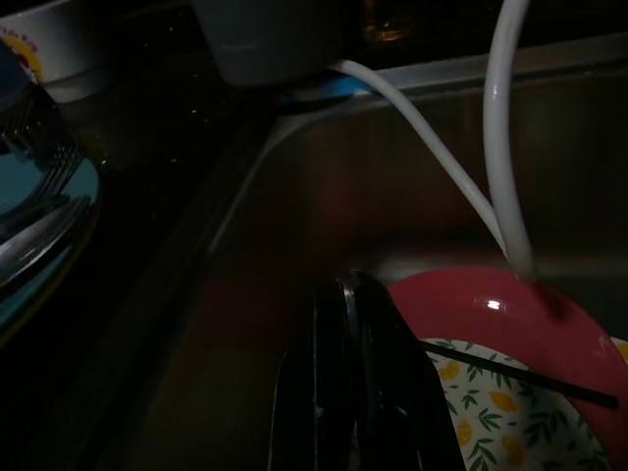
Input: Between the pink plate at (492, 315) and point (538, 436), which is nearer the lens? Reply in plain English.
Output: Closer: point (538, 436)
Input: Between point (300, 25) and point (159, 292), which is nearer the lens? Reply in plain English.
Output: Closer: point (159, 292)
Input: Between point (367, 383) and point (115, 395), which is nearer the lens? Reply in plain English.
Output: Closer: point (367, 383)
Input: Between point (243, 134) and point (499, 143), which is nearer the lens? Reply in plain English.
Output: Closer: point (499, 143)
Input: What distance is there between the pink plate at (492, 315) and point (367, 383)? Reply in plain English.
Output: The distance is about 301 mm.
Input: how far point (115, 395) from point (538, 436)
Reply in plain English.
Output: 264 mm or so.
